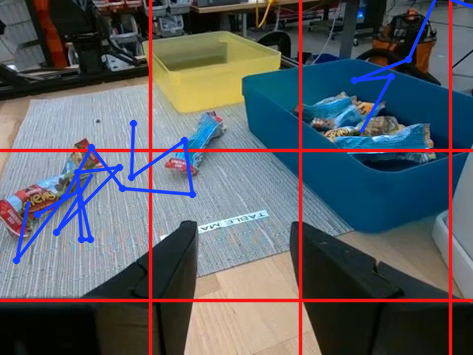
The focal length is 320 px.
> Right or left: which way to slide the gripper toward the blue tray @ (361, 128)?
Going by the photo, right.
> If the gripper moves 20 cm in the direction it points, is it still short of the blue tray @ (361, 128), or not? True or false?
true
